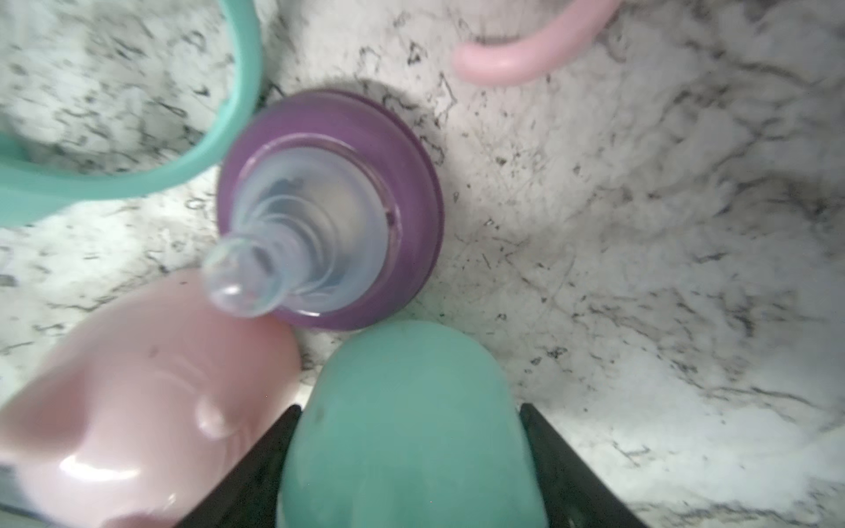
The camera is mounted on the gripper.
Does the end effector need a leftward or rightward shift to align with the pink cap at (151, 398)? Left.
